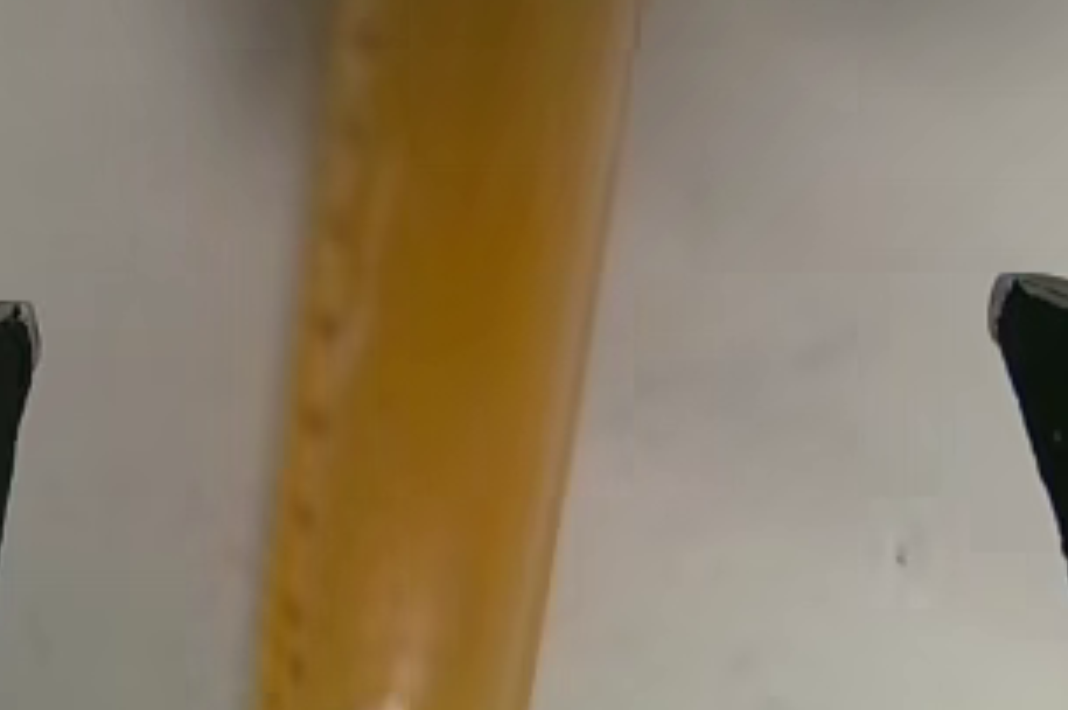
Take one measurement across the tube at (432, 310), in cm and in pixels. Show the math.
Actual size ≈ 2.9 cm
Edges: (302, 298), (588, 326)
Apparent size = √((588 - 302)² + (326 - 298)²) = 287 px
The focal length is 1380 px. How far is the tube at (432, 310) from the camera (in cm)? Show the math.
Distance from the camera = focal length × actual size / apparent size = 1380 × 2.9 / 287 = 13.9 cm
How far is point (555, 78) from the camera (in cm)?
12.9
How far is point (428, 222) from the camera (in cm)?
13.3
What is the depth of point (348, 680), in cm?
13.9
